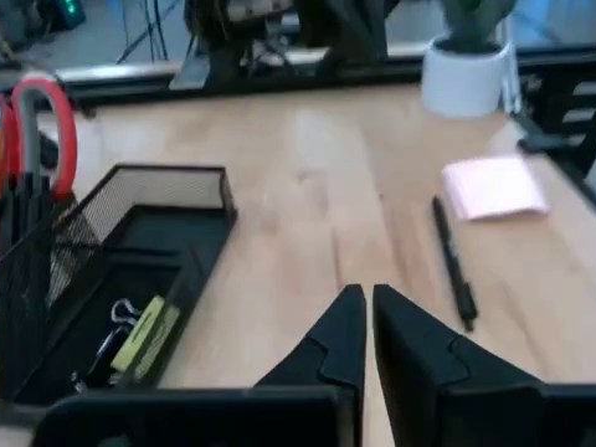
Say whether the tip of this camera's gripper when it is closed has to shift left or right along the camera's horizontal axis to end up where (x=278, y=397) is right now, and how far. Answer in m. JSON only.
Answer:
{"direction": "left", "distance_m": 0.020}

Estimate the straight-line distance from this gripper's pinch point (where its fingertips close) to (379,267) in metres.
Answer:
0.206

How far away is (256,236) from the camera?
0.351m

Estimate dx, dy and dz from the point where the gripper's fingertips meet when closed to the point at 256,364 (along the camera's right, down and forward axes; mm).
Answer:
(-44, 69, 148)

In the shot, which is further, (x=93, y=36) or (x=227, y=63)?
(x=93, y=36)

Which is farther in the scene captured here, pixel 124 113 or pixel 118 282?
pixel 124 113

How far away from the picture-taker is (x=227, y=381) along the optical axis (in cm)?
25.0

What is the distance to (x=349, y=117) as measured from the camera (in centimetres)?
50.7

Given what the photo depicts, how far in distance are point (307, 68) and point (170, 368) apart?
1.536 ft

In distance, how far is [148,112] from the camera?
571 millimetres

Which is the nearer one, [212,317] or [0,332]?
[0,332]

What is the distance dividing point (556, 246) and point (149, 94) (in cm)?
54.5

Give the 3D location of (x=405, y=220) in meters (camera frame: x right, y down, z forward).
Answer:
(0.094, -0.003, 0.347)

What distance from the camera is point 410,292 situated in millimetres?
287

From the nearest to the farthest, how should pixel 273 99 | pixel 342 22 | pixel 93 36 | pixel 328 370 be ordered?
pixel 328 370 < pixel 342 22 < pixel 273 99 < pixel 93 36

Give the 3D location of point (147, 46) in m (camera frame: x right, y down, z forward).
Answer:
(-1.286, -1.517, 3.539)

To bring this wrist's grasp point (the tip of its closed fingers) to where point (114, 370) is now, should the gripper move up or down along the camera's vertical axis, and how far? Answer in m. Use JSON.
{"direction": "down", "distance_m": 0.066}

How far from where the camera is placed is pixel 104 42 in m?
3.826

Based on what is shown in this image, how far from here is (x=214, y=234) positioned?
35.6 cm

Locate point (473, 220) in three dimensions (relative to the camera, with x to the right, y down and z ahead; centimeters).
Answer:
(15.3, -0.3, 33.9)

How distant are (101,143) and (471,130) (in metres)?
0.447

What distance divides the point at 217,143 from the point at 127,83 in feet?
0.783

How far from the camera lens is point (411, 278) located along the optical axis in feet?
0.972

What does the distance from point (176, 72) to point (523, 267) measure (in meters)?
0.560

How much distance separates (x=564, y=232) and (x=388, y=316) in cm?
30.8

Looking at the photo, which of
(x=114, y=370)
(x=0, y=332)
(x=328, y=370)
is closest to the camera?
(x=328, y=370)

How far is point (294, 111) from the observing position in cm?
53.3
